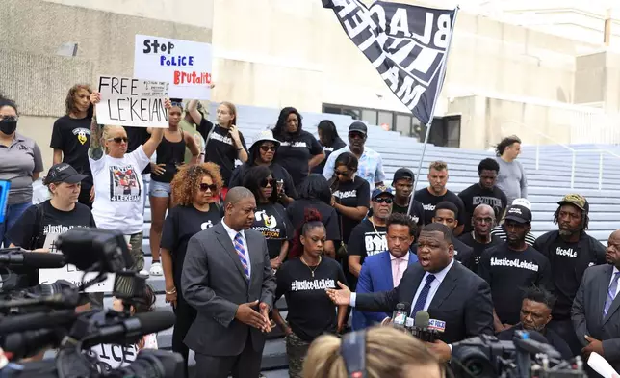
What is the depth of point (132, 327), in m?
1.75
